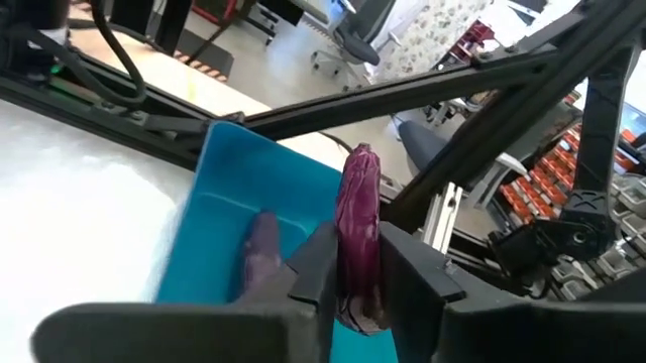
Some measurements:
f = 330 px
Find which of the dark purple eggplant near <358, 217> and pixel <28, 190> lies farther from the camera.
pixel <28, 190>
Find which of pixel <2, 122> and pixel <416, 34> lies farther from the camera.
pixel <416, 34>
Find which of the teal basket near <227, 202> and pixel <253, 28> lies farther from the camera.
pixel <253, 28>
